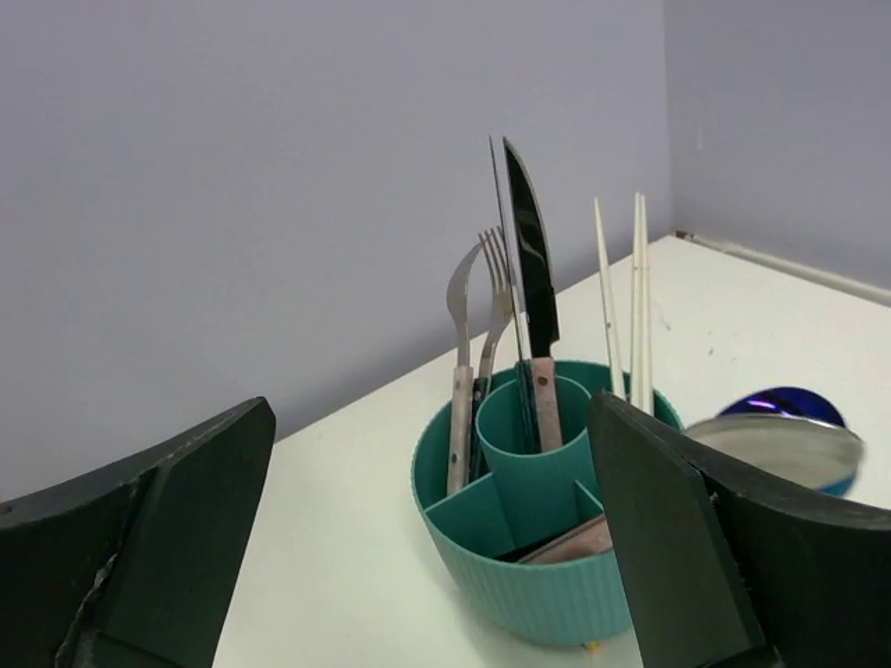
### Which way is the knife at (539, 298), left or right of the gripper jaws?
Right

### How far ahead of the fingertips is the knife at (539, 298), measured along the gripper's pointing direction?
118 mm

